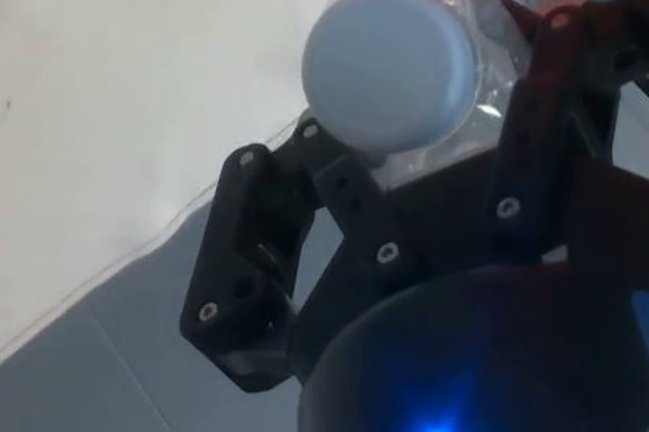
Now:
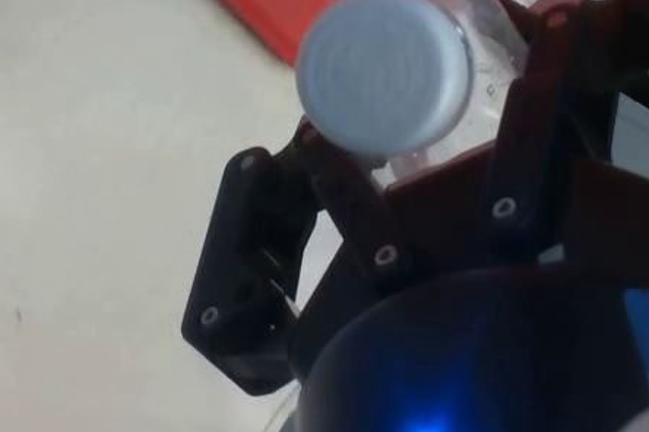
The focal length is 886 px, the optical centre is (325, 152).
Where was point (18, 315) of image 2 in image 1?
[9, 106]
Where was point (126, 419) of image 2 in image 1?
[65, 209]
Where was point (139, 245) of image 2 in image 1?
[134, 51]
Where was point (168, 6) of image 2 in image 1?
out of view
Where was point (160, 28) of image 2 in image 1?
out of view
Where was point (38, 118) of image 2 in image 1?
out of view
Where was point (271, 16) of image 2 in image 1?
out of view
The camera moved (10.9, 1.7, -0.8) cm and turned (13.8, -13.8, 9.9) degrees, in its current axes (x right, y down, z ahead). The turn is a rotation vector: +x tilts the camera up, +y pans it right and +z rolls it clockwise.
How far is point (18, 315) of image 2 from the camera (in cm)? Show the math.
Same point in image 1: (9, 106)
Lens distortion: small
With the camera's turn undone = (9, 106) rotated by (-13.8, 13.8, -9.9) degrees = (245, 354)
Parallax in x = 245 - 18 = 227 px
Pixels from centre = 245 - 325 = -80 px
Depth = (focal length × move right - pixels from centre × move ahead) / parallax = (886 × 10.9 - (-80) × (-0.8)) / 227 = (9657.4 - 64) / 227 = 9593.4 / 227 = 42.3 cm
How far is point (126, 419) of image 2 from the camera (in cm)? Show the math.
Same point in image 1: (65, 209)
Lens distortion: small
With the camera's turn undone = (65, 209) rotated by (-13.8, 13.8, -9.9) degrees = (311, 451)
Parallax in x = 311 - 126 = 185 px
Pixels from centre = 311 - 325 = -14 px
Depth = (focal length × move right - pixels from centre × move ahead) / parallax = (886 × 10.9 - (-14) × (-0.8)) / 185 = (9657.4 - 11.2) / 185 = 9646.2 / 185 = 52.1 cm
